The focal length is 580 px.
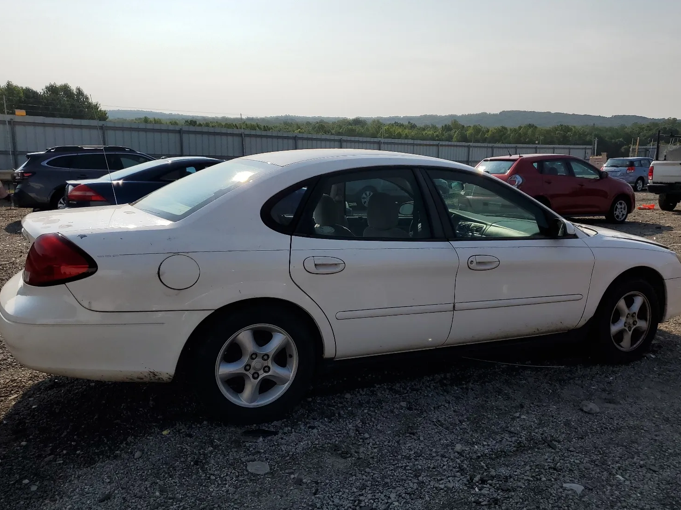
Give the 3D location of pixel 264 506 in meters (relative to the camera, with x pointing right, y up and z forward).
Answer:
(-0.34, -1.14, 2.61)

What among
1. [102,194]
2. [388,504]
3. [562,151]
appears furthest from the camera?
[562,151]

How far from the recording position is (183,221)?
3.15 metres

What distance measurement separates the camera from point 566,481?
2.85 m

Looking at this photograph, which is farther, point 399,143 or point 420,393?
point 399,143

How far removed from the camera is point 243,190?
3317 millimetres

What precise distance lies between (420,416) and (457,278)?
0.88 metres

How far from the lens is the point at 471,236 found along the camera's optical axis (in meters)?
3.80

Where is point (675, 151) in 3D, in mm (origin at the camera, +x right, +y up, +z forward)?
(9804, 3029, 17036)

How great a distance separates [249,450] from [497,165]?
10188 millimetres

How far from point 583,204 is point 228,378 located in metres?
11.1

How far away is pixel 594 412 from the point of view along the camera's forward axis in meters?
3.63

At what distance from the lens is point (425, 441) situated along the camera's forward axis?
323 cm

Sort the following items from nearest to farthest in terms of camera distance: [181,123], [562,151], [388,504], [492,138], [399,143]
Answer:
[388,504] < [181,123] < [399,143] < [562,151] < [492,138]

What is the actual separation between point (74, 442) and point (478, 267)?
257cm

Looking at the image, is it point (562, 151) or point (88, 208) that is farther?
point (562, 151)

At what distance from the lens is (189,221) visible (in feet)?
10.3

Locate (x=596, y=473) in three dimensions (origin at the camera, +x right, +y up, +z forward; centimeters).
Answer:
(129, -110, 293)

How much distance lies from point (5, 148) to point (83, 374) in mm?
20808

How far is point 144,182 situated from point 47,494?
670 centimetres

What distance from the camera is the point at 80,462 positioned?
9.52 feet

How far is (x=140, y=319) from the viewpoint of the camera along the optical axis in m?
2.96

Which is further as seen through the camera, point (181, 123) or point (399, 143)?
point (399, 143)
